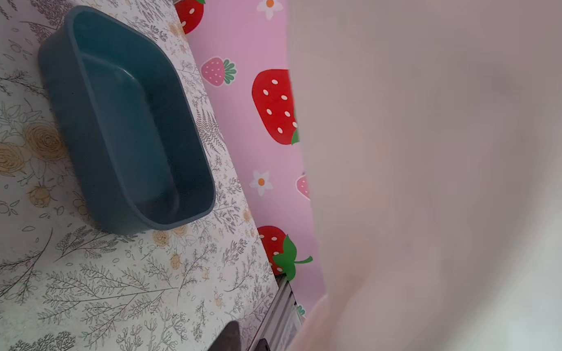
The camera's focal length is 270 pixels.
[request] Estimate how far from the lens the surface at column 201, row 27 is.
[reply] 28.1 in
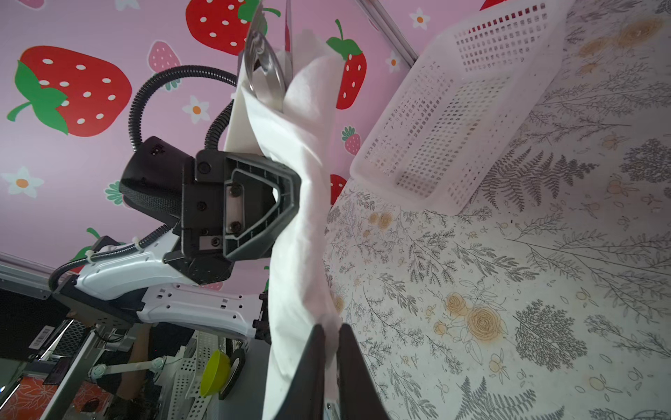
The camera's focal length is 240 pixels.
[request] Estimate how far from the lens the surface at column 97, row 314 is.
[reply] 13.6 in
